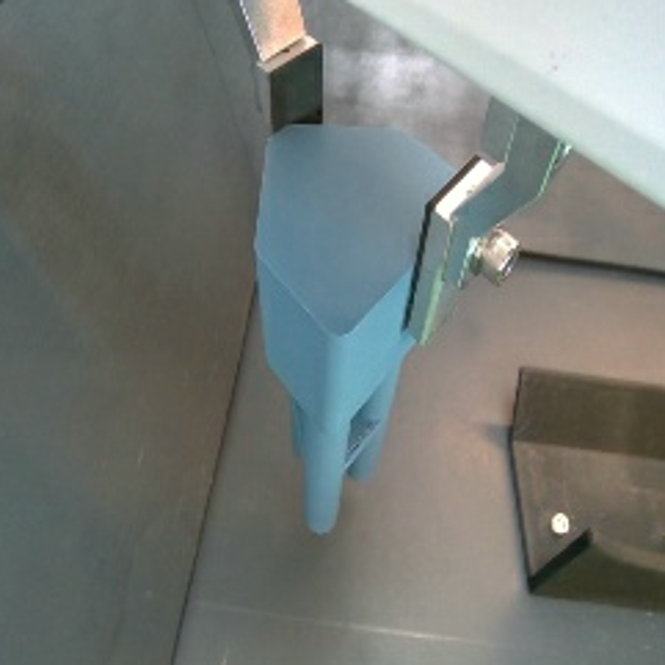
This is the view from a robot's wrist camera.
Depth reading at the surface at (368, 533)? It's about 28.1 cm away.
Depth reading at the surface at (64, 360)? It's about 22.5 cm away.
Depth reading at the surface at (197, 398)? It's about 28.8 cm away.
